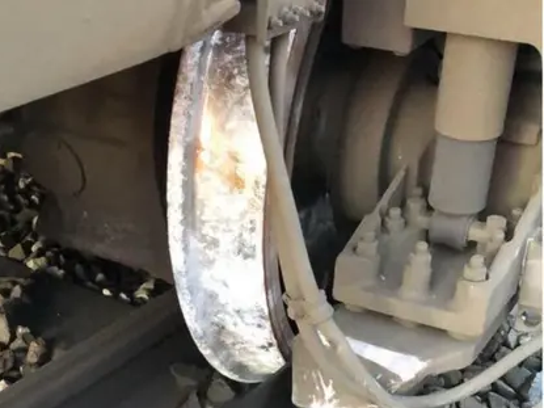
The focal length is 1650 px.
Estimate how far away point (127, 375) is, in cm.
233.6
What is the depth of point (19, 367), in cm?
245.6
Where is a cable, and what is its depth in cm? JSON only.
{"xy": [475, 381], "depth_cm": 192.9}
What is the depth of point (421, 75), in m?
2.150
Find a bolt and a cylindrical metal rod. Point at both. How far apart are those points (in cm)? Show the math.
Bolt: pixel (417, 272), depth ~ 196.4 cm
Cylindrical metal rod: pixel (469, 121), depth ~ 191.8 cm
Offset in the image plane ~ 18.4 cm
Depth offset = 196.4 - 191.8 = 4.6 cm
Distance = sqrt(offset in the image plane**2 + depth offset**2) = sqrt(18.4**2 + 4.6**2) = 19.0 cm
